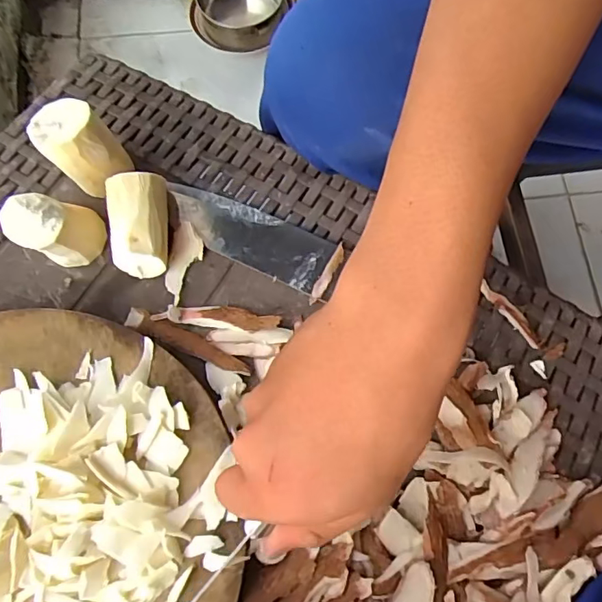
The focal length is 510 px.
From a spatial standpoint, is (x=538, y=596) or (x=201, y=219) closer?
(x=538, y=596)

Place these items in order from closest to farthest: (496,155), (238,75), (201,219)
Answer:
(496,155) < (201,219) < (238,75)

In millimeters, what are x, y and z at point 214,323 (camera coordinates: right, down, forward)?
(-52, 13, 305)

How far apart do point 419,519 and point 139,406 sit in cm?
16.0

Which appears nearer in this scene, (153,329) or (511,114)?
(511,114)

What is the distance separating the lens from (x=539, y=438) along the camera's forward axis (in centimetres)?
28.2

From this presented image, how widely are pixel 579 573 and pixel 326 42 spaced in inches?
11.57

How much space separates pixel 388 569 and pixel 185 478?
0.367 ft

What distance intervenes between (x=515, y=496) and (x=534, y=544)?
24 mm

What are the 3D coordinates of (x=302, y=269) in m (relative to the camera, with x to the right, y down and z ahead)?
(0.001, -0.019, 0.316)

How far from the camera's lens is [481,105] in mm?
179

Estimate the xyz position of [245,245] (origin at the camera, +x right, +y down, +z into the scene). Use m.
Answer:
(-0.035, -0.035, 0.322)

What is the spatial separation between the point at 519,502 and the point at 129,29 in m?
0.974

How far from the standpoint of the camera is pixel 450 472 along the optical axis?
10.87 inches

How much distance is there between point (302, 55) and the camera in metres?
0.262

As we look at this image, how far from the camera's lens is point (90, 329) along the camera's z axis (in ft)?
0.949

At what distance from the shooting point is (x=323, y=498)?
0.194 meters

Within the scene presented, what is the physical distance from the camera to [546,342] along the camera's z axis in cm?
30.2

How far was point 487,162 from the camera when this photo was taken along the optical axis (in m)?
0.177

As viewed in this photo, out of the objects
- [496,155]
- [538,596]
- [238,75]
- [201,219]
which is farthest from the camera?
[238,75]

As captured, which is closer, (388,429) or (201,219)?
(388,429)

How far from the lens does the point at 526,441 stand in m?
0.280

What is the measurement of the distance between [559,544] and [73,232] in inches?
12.25
